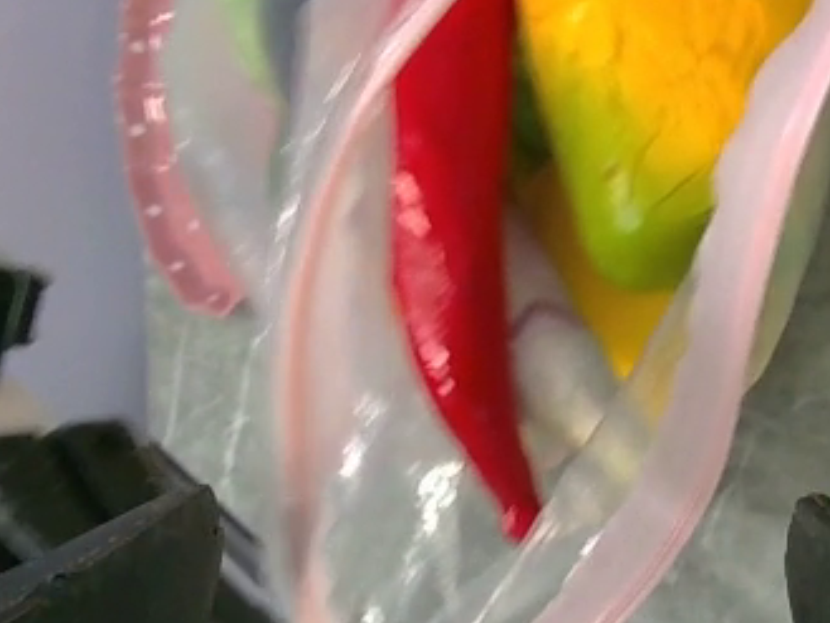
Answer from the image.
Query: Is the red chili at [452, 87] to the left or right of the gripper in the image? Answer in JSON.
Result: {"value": "left"}
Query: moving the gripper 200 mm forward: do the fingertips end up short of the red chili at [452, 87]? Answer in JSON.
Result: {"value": false}
